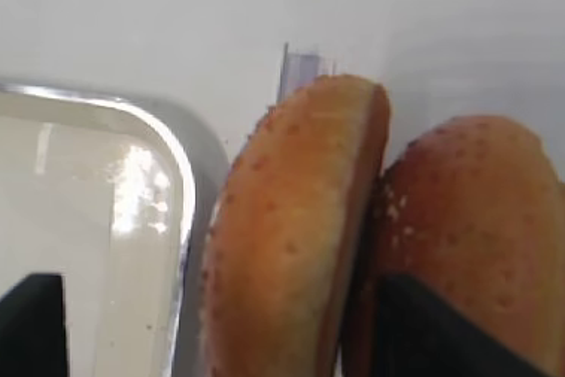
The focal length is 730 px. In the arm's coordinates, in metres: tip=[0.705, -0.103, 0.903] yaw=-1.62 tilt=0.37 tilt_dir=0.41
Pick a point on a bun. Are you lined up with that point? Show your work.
Bun: pixel (291, 209)
Where the gripper would land: (225, 308)
Gap right in the image ≈ 0.012 m
Gap up in the image ≈ 0.019 m
Image right, in the arm's axes = (cos(yaw), sin(yaw)) = (cos(-1.62), sin(-1.62)) = (-0.049, -0.999)
Image up, in the arm's axes = (-sin(yaw), cos(yaw)) = (0.999, -0.049)
Move = gap right * image right + gap up * image up = 0.012 * (-0.049, -0.999) + 0.019 * (0.999, -0.049) = (0.018, -0.013) m
Goal = tip + move = (0.705, -0.103) + (0.018, -0.013) = (0.723, -0.116) m
Length of the move = sqrt(0.018^2 + (-0.013)^2) = 0.022 m
Lined up (within 0.02 m)? 0.022 >= 0.02, so no
